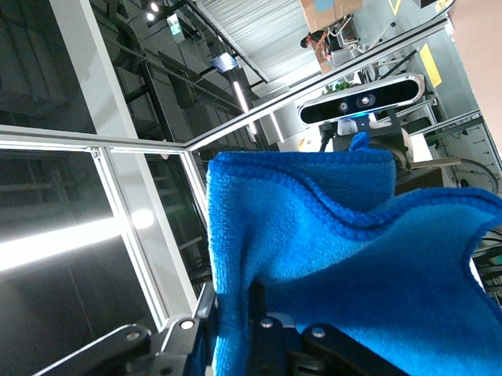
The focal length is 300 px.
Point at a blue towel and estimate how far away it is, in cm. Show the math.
Position in the image: (354, 258)
Endpoints: (211, 254), (470, 254)
Size in pixels = 470 - 211 = 259 px
Physical size ~ 11.4 cm
Distance from the camera = focal length * physical size / size in pixels = 300 * 11.4 / 259 = 13.2 cm
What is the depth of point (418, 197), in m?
0.13
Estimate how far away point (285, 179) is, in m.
0.13
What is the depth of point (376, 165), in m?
0.13
